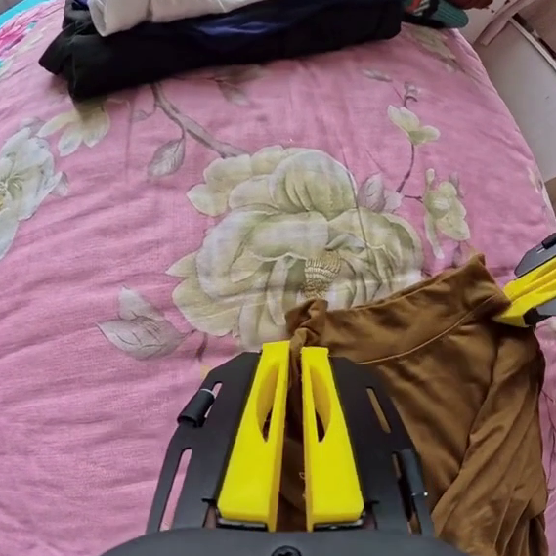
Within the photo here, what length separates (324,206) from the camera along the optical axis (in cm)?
20.7

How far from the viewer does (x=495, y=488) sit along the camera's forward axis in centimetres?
15.1

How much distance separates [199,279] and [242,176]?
0.085 metres

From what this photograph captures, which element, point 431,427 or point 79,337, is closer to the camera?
point 79,337

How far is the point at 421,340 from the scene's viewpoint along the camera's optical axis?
0.627 feet

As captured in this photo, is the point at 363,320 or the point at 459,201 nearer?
the point at 363,320

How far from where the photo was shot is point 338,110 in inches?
9.46

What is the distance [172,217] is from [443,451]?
27.7 cm

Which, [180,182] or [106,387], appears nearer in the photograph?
[106,387]

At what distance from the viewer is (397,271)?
0.672 feet

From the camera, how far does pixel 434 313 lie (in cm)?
19.7

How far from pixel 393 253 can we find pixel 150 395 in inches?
7.95

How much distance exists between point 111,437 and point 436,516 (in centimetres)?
25.8

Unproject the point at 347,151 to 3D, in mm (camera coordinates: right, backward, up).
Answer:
(57, -226, 111)

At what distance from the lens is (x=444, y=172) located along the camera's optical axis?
24.0cm

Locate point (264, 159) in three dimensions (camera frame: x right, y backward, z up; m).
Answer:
(-0.011, -0.210, 0.093)

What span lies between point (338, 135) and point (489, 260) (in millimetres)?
184

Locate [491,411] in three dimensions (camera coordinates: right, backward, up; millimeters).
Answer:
(191, -175, -108)

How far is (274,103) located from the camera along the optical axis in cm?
22.9

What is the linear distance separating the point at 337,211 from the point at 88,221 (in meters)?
0.182

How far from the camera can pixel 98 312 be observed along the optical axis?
156mm
